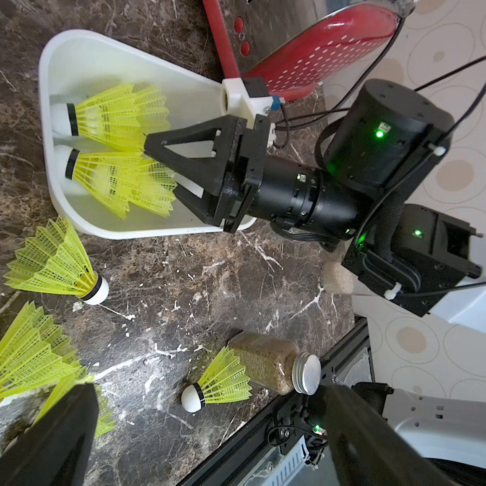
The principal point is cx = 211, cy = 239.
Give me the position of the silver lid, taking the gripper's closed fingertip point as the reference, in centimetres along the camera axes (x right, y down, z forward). [11.1, 8.4, 21.3]
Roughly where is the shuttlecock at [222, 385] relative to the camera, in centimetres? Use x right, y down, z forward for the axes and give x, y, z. [1.6, 15.9, 32.2]
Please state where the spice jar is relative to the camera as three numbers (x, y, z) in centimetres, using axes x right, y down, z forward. [8.6, 13.8, 31.8]
